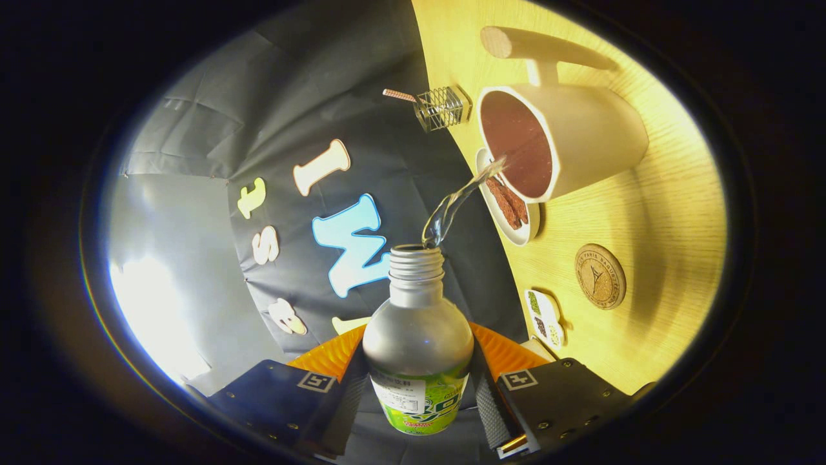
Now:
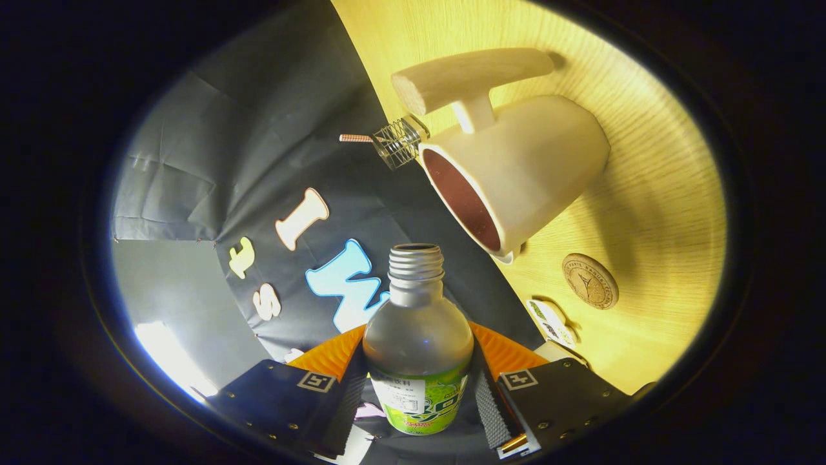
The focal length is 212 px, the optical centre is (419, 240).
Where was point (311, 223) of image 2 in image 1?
[330, 172]
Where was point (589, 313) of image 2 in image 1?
[587, 312]
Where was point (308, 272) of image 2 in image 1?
[315, 220]
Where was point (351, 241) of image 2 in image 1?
[365, 196]
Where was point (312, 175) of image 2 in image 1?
[341, 129]
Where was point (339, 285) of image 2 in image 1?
[343, 237]
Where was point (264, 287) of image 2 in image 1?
[267, 229]
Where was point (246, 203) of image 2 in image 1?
[269, 146]
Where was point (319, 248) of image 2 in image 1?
[332, 197]
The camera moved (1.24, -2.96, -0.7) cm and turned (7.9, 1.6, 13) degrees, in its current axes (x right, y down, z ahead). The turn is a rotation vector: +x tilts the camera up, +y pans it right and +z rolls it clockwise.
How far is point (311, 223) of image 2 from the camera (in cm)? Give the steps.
Match in image 1: (330, 172)
Lens distortion: too large to triangulate
Depth ≈ 73.8 cm
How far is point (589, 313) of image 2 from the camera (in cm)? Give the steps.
Match in image 1: (587, 312)
Lens distortion: too large to triangulate
Depth ≈ 20.3 cm
